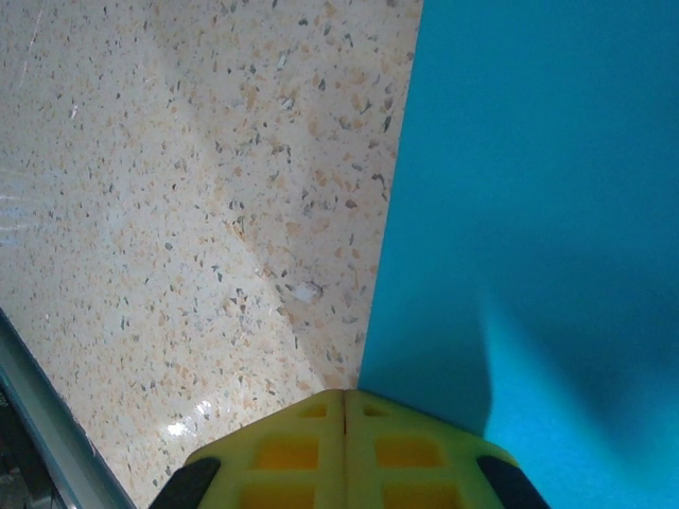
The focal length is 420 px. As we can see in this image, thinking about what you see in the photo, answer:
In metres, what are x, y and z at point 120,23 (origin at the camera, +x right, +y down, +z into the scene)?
(-0.083, -0.088, 0.154)

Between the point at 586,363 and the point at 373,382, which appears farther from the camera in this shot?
the point at 373,382

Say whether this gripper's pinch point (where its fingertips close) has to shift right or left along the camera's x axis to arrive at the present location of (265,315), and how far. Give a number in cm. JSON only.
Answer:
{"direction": "left", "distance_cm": 2.2}

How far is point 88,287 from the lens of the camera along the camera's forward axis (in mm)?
184

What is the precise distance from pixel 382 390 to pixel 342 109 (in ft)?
0.202

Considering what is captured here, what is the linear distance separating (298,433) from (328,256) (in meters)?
0.040

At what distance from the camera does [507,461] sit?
0.062 meters

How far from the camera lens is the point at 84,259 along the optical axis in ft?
0.606

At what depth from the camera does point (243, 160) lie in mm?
114

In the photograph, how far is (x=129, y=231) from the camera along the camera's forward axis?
15.7 cm

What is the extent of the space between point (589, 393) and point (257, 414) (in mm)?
84

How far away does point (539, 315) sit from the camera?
0.067 meters

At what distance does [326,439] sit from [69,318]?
0.598 feet

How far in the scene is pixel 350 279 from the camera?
9.3cm

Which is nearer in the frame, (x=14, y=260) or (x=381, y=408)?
(x=381, y=408)

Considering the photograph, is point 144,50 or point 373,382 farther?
point 144,50

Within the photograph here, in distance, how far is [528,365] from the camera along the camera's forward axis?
0.069m

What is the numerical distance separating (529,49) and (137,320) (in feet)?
0.497

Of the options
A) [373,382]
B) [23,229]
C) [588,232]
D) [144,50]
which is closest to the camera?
[588,232]

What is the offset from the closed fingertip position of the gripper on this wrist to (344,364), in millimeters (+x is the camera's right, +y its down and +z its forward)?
(-1, -10, 3)

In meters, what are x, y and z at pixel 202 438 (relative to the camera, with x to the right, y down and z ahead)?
(-0.045, 0.058, 0.134)

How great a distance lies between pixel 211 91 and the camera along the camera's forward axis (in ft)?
0.398

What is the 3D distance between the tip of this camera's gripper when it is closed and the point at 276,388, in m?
0.025

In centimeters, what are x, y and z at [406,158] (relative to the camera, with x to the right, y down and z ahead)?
(1.3, -1.9, 8.0)

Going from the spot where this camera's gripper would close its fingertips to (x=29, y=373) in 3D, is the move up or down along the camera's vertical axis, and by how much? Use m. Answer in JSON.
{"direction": "down", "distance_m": 0.035}

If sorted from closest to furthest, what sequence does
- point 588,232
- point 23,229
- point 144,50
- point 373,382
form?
point 588,232 → point 373,382 → point 144,50 → point 23,229

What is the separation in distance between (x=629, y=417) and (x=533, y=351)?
0.61 inches
